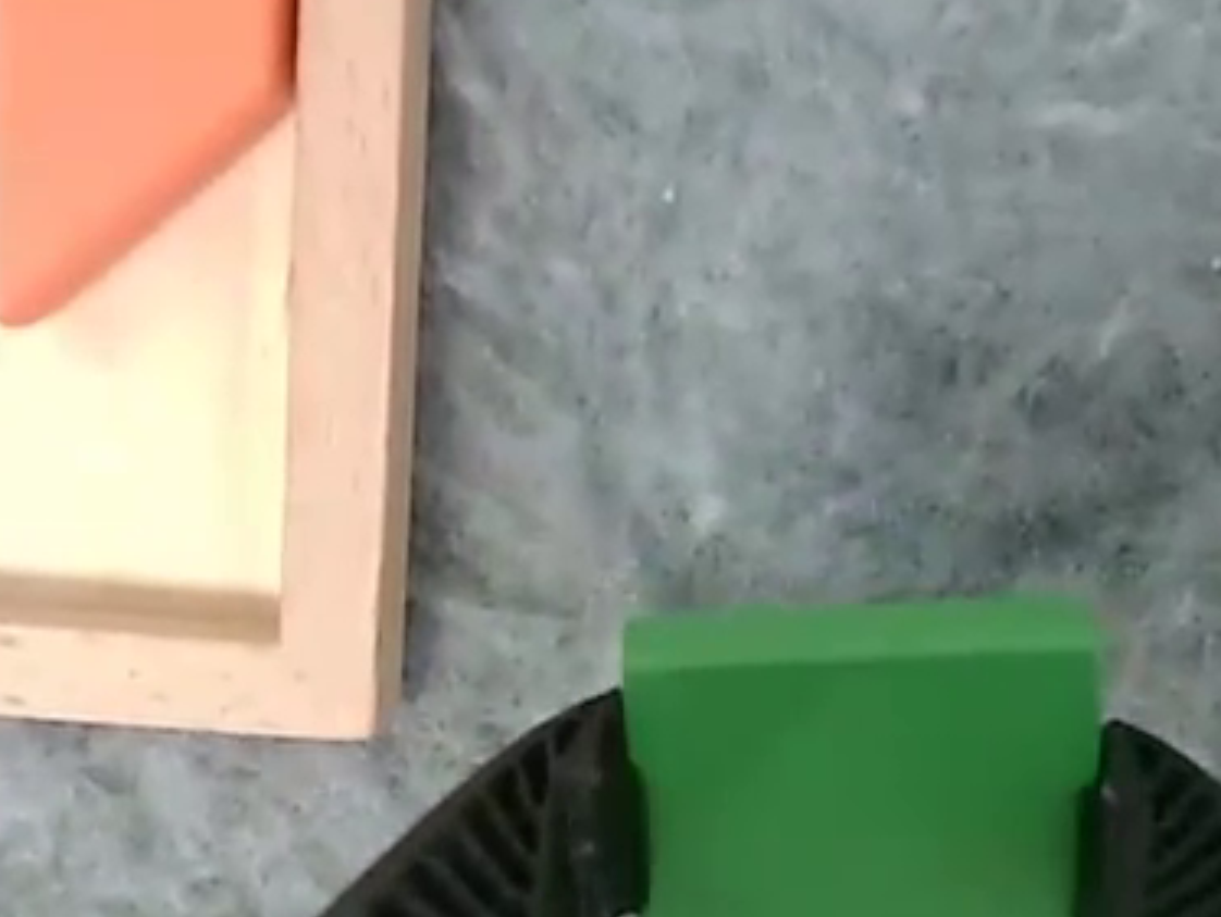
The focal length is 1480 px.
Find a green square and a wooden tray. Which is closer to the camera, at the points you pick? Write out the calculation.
Green square: at (866, 771), depth: about 12.4 cm
Wooden tray: at (119, 510), depth: about 15.4 cm
Depths: 12.4 < 15.4
Closer to the camera: green square
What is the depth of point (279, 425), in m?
0.15
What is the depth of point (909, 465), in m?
0.16
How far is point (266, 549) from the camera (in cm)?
15.5
